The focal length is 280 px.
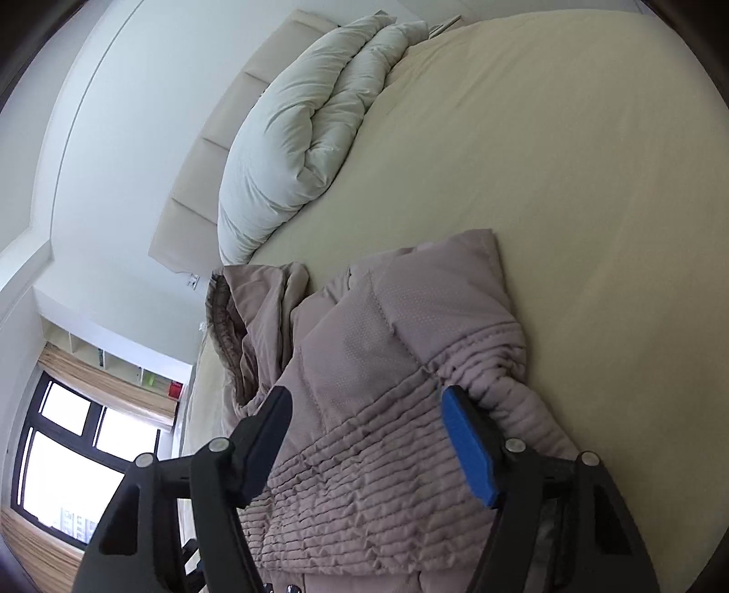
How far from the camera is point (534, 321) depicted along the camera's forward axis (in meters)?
0.11

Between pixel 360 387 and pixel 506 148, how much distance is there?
0.635 ft

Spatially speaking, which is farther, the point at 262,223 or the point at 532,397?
the point at 262,223

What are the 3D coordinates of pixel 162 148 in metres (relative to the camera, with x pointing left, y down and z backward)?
(1.238, -1.017, -1.139)

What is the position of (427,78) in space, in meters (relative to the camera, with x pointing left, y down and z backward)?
(-0.105, -0.400, -0.339)

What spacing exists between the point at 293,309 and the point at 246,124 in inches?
20.81

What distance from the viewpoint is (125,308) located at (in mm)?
1548

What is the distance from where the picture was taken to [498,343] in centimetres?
10.2

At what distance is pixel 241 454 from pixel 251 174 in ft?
1.87

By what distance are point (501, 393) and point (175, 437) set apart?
2.62m

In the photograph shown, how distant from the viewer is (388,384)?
130mm

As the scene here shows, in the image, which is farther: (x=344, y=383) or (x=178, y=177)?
(x=178, y=177)

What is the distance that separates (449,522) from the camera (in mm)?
85

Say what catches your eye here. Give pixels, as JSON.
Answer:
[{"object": "stitched smocked band", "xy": [365, 484]}]

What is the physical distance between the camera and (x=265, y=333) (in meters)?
0.26

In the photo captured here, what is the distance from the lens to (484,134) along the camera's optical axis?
0.19m

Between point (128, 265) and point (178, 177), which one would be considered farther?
point (128, 265)

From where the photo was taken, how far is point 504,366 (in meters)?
0.10
